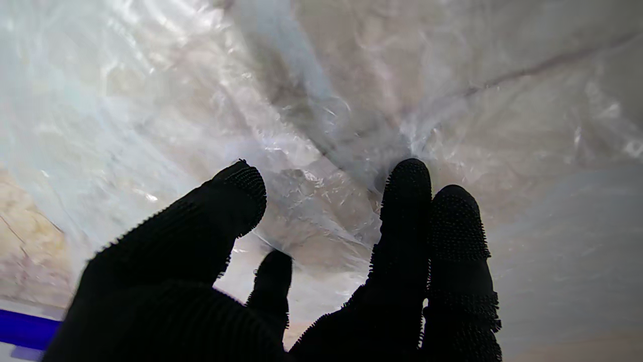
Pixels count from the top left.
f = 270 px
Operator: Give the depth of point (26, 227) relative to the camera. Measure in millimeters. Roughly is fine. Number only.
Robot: 193
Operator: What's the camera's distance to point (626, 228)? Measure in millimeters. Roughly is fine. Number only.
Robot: 129
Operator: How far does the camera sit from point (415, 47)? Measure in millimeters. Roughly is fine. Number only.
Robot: 84
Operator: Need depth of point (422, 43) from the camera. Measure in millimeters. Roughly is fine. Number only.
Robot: 83
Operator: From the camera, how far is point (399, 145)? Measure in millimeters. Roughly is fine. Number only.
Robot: 110
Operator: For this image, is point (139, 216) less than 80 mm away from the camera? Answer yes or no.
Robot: No.
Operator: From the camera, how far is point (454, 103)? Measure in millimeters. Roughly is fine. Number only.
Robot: 95
